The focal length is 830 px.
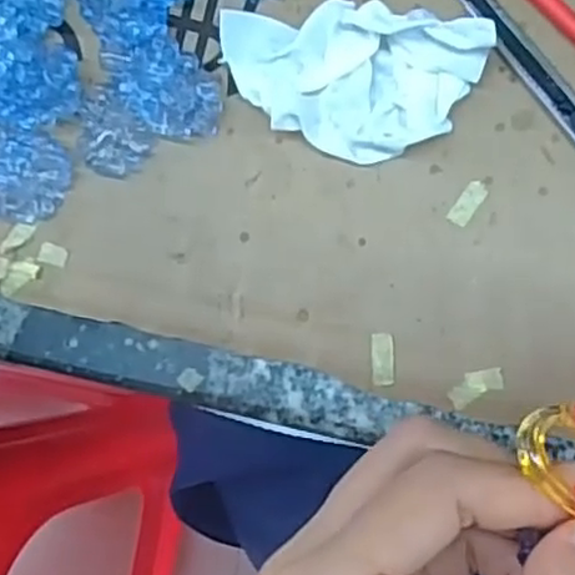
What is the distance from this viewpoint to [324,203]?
312mm

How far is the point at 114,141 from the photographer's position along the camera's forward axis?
0.329m

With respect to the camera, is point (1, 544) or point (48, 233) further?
point (1, 544)

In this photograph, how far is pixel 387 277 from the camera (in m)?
0.304

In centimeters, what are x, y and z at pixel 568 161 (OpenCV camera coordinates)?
(10.1, -4.5, 29.2)

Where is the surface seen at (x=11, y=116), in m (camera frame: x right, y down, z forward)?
(-0.105, -0.065, 0.332)

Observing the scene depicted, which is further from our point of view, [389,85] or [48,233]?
[48,233]

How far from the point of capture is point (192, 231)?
0.322m

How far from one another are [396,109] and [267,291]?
8.2 centimetres

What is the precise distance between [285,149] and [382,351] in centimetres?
8.5

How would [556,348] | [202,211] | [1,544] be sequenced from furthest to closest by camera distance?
1. [1,544]
2. [202,211]
3. [556,348]

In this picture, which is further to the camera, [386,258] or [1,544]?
[1,544]

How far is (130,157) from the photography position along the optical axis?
0.328 meters

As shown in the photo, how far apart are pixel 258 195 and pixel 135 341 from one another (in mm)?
74

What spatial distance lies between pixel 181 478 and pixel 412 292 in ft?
0.433

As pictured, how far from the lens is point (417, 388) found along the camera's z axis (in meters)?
0.298

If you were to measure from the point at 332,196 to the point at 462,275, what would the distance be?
2.22 inches

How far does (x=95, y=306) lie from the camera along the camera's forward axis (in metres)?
0.331

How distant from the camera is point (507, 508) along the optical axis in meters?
0.185

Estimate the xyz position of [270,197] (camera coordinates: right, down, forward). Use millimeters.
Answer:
(-6, -34, 316)

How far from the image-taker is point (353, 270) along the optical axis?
0.307 metres

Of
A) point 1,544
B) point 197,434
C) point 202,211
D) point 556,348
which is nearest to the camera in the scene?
point 556,348
